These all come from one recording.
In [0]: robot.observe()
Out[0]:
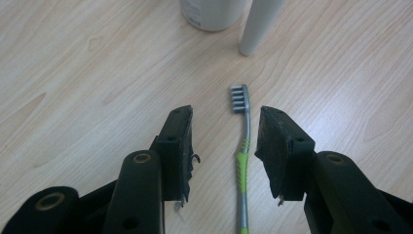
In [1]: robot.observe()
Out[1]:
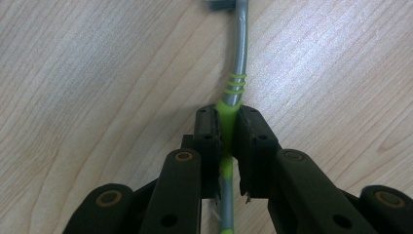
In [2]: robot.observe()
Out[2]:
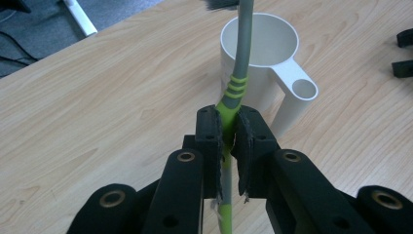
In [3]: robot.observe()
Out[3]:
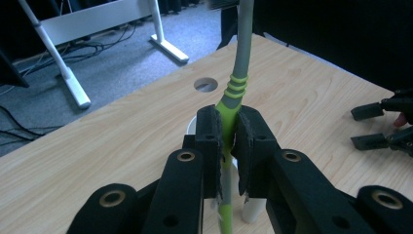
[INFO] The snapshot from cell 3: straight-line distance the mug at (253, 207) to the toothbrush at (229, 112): 15.5 centimetres
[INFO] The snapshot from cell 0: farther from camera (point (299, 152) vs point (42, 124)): point (42, 124)
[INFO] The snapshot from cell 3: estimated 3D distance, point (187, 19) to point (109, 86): 106.7 centimetres
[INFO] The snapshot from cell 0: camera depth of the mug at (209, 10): 19.4 centimetres
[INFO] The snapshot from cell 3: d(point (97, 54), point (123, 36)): 30.8 centimetres
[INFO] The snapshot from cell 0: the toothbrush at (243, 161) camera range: 20.5 centimetres
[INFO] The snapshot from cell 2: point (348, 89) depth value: 28.9 centimetres
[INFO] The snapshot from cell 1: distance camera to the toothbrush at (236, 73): 9.0 centimetres
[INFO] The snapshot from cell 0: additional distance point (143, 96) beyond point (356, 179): 16.1 centimetres
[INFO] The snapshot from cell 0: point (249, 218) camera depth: 20.5 centimetres
